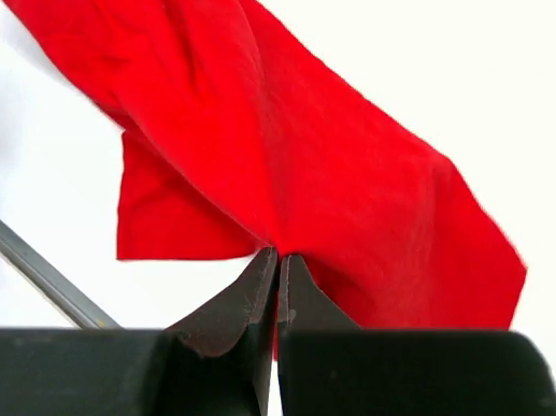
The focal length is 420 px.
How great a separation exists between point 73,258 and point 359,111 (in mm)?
348

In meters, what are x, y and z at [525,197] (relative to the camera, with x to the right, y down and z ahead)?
(0.208, -0.009, 0.342)

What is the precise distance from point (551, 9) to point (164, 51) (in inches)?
13.13

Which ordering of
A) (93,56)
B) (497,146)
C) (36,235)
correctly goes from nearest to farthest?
(497,146) → (93,56) → (36,235)

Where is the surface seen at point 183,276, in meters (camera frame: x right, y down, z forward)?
(-0.096, 0.070, 0.434)

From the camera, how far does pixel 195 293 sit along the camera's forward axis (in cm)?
42.8

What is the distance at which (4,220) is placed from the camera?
0.513 metres

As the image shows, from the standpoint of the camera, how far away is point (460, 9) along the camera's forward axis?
0.371 meters

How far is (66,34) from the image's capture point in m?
0.419

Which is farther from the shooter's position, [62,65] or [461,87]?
[62,65]

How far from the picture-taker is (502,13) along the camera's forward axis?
1.178 feet

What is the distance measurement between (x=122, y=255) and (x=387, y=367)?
1.509ft

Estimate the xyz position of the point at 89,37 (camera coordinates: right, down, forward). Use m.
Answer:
(-0.179, -0.163, 0.409)

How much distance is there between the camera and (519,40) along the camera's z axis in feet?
1.158

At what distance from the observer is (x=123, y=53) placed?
15.44 inches

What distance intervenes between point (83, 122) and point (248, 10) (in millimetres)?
226

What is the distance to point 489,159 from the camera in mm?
353

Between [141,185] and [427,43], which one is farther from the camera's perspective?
[141,185]

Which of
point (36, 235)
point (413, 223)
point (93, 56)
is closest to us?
point (413, 223)

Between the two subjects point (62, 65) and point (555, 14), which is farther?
point (62, 65)

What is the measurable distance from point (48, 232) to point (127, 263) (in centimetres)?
11.2

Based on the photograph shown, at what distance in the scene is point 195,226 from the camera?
43.2 centimetres

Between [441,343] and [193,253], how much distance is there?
0.411 m
